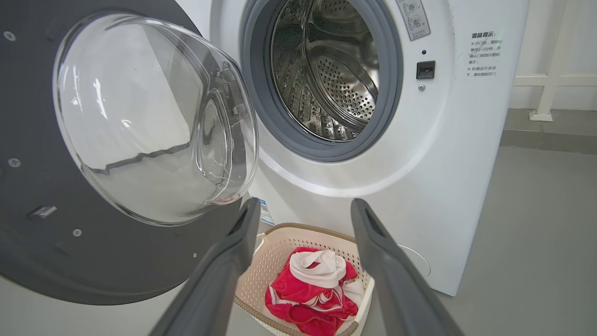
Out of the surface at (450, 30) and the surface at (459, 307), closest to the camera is the surface at (450, 30).
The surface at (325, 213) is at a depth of 0.558 m.
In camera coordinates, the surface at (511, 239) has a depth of 0.549 m.
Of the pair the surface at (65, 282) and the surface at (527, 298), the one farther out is the surface at (527, 298).
